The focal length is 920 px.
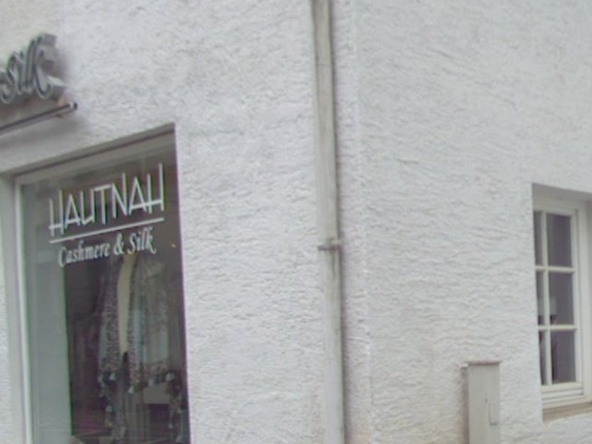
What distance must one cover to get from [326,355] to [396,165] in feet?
2.64

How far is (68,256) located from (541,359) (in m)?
2.65

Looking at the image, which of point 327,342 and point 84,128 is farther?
point 84,128

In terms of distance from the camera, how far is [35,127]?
5.41 metres

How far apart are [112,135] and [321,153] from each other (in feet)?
5.40

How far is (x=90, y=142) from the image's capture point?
17.0 ft

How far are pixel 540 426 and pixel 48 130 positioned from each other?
303cm

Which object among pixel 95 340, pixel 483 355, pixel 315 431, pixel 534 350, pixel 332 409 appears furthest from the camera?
pixel 315 431

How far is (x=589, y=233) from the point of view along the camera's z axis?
16.7ft

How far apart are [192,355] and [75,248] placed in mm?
1222

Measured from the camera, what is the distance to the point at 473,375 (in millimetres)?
3845

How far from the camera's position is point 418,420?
3.72m

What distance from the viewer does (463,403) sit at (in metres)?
3.91

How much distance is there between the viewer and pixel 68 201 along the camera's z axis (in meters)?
5.37

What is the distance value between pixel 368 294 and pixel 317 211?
0.43 m

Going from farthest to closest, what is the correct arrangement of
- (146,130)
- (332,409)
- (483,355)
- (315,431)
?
(315,431), (146,130), (483,355), (332,409)

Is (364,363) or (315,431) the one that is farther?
(315,431)

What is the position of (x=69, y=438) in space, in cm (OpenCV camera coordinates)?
(-136, 129, 583)

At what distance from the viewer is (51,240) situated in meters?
6.00

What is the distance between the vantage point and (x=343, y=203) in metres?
3.73

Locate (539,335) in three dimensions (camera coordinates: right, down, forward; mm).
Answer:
(1195, 540, 4376)

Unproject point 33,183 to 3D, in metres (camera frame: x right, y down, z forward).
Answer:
(-1.53, -0.20, 5.94)
